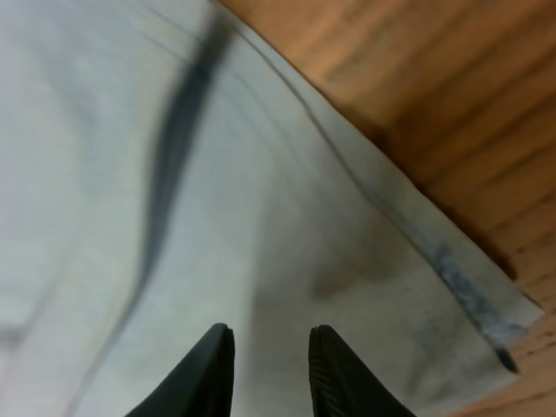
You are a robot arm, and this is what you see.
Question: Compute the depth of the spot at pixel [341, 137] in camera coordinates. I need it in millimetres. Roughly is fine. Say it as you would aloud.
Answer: One hundred thirteen millimetres.

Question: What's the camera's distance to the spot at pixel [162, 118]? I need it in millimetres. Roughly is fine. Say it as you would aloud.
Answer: One hundred twenty-seven millimetres.

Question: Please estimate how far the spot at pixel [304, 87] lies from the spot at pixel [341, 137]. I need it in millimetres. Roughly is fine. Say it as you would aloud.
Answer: Nineteen millimetres.

